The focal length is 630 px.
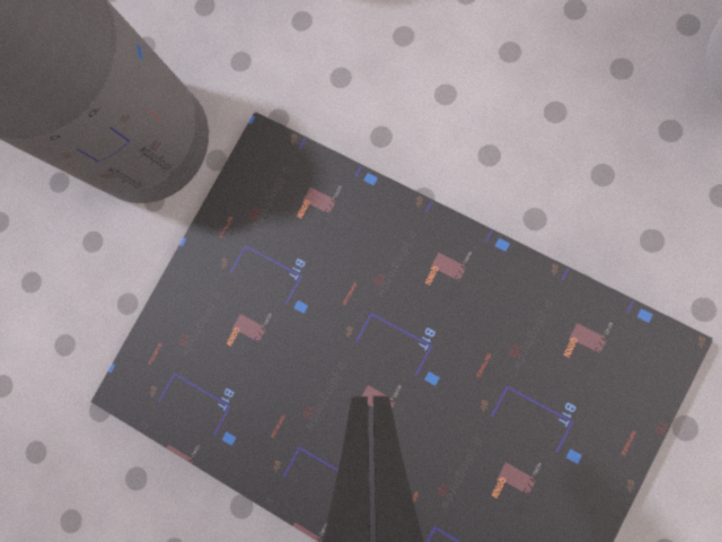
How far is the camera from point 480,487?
0.214m

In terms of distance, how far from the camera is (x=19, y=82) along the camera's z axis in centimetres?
16.0

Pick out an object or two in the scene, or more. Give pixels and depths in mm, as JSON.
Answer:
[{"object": "bottle", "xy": [96, 99], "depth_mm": 179}, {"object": "book", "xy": [411, 318], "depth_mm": 225}]

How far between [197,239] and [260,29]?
0.091 metres

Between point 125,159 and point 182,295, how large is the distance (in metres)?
0.054

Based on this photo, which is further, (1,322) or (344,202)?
(1,322)

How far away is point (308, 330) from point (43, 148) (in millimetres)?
103

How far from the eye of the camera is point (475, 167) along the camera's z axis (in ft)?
0.788

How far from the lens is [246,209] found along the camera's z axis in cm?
23.7

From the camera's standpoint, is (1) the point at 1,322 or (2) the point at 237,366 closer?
(2) the point at 237,366

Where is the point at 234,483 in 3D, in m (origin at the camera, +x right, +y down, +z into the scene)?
(-0.045, 0.075, 0.224)

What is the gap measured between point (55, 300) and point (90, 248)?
0.025m

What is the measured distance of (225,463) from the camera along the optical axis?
22.5 cm

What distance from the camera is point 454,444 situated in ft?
0.712

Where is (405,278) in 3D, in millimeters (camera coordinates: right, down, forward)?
(16, 3, 227)

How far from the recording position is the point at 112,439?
0.793 feet

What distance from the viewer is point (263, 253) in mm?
234
